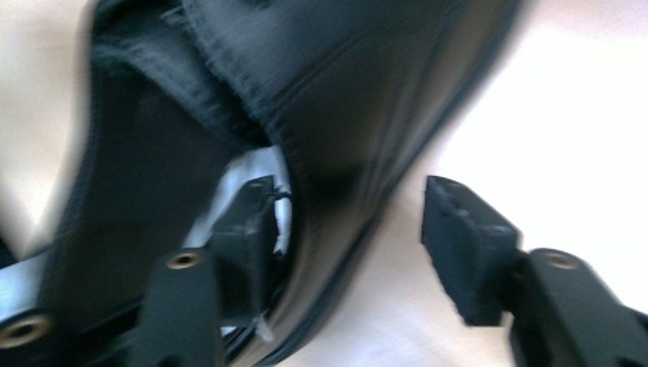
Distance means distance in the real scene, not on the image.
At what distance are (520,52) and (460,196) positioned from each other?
82 mm

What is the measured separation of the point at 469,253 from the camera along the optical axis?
73 millimetres

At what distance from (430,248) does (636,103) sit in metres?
0.09

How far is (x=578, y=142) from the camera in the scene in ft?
0.39

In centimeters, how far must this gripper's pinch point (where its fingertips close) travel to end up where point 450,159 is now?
5.4

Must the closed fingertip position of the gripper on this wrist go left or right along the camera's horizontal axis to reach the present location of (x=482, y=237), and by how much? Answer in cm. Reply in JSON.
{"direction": "right", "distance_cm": 2.4}

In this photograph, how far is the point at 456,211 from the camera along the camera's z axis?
8.0cm

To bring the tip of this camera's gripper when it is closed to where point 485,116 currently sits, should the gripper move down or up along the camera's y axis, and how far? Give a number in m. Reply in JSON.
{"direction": "up", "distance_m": 0.035}

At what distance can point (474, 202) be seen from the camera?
0.270 feet

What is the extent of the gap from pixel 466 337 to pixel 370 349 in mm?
40

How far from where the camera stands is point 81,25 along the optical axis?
249mm

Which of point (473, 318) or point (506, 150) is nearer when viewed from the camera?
point (473, 318)

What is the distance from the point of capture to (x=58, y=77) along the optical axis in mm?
256

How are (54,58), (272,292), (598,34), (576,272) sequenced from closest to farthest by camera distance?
(576,272)
(272,292)
(598,34)
(54,58)

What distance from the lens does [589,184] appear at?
0.12 metres

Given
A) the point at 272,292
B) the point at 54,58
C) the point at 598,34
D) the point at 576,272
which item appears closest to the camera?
the point at 576,272

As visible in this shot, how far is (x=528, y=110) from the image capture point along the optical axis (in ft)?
0.42

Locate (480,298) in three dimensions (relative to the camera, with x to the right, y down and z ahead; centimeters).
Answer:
(3.5, 2.5, 7.3)

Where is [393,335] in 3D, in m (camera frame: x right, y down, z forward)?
(0.030, 0.065, 0.141)

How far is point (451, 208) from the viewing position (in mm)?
82

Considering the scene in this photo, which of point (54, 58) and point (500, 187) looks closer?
point (500, 187)

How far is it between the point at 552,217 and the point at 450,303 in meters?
0.05

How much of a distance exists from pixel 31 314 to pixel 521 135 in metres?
0.15

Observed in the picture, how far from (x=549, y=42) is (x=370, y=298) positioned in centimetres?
12.5

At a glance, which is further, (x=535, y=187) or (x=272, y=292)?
(x=535, y=187)

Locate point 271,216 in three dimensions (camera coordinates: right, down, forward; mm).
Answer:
(-13, 8, 85)

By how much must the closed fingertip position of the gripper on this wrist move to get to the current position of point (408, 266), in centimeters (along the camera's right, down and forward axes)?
(2.8, 2.7, 2.8)
